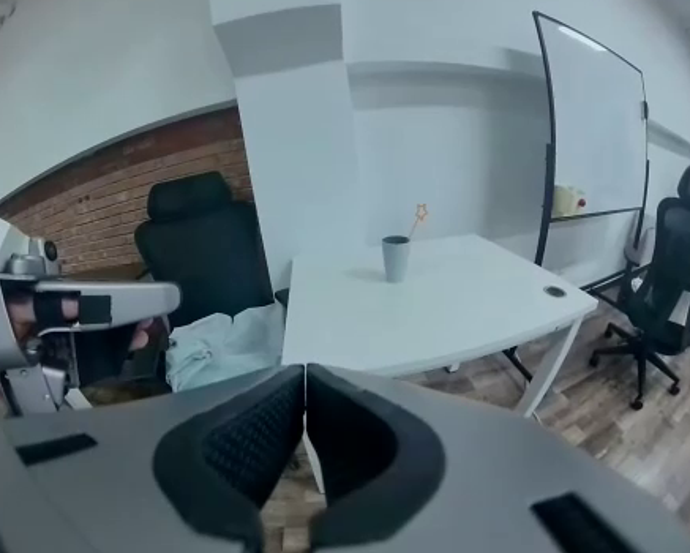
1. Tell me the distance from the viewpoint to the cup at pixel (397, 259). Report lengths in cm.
64.6 cm
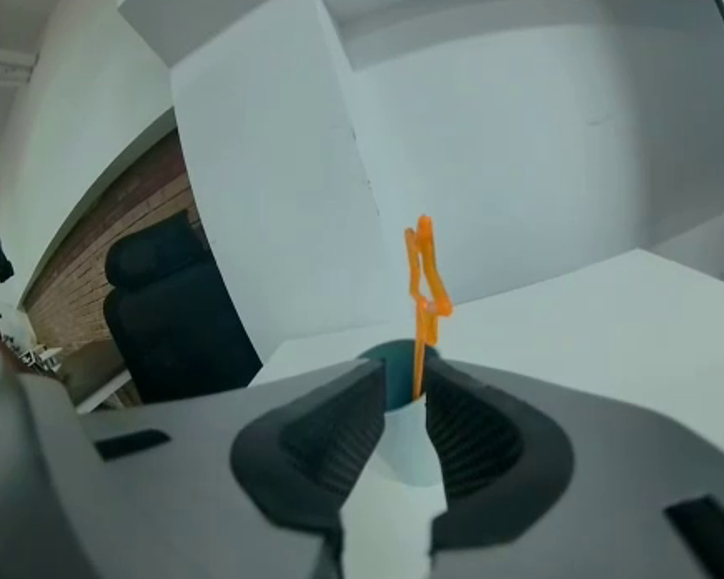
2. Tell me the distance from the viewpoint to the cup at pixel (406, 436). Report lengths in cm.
16.3 cm
